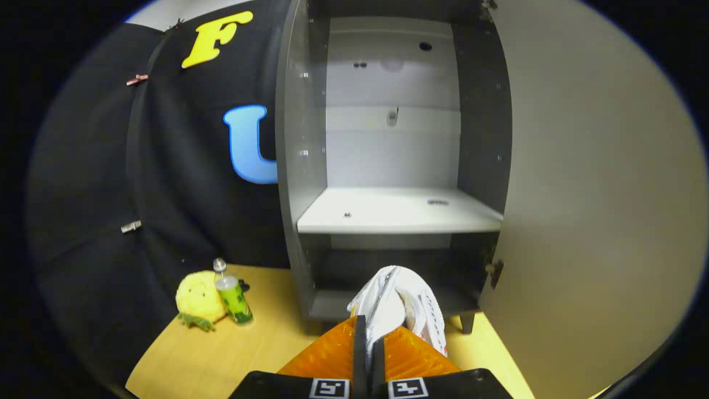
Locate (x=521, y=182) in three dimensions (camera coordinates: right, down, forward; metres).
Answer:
(0.241, -0.034, 0.283)

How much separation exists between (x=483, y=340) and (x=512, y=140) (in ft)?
1.510

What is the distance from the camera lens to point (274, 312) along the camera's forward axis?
49.4cm

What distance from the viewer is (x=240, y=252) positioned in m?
0.763

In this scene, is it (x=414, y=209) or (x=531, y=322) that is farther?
(x=414, y=209)

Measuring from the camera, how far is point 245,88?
2.130 ft

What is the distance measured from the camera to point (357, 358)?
0.276ft

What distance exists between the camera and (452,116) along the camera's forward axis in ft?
1.773

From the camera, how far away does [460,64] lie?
1.563 feet

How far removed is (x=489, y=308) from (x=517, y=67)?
0.467m

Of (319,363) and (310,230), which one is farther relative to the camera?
(310,230)

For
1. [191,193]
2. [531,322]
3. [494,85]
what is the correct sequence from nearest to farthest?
[531,322], [494,85], [191,193]

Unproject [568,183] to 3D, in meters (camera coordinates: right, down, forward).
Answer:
(0.239, -0.028, 0.185)

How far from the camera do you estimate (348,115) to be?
1.847 feet

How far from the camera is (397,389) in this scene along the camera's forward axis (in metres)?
0.053

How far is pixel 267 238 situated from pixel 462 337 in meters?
0.669

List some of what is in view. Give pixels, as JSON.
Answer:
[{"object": "white shoe", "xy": [401, 306]}]

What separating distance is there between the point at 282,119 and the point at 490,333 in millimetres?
621
